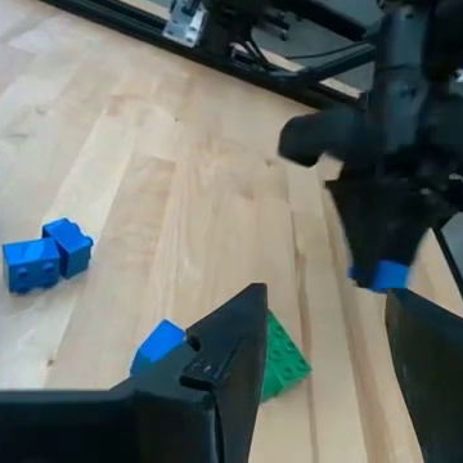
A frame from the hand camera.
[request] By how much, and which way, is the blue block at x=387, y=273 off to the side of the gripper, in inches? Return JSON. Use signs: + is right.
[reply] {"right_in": 2.5}
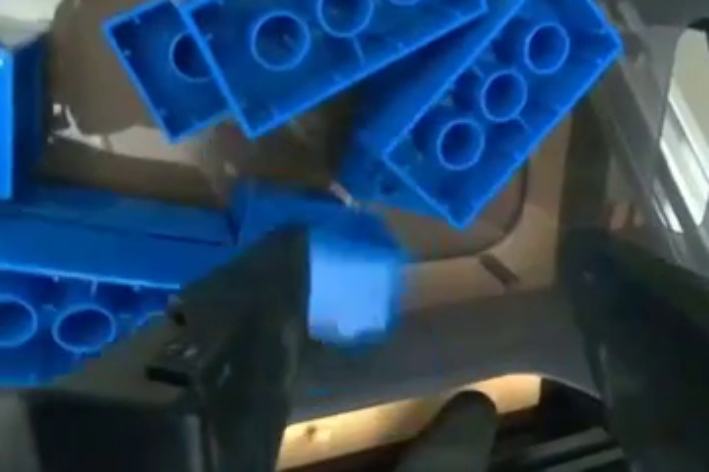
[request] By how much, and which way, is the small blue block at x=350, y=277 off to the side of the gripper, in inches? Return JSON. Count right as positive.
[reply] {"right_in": -0.6}
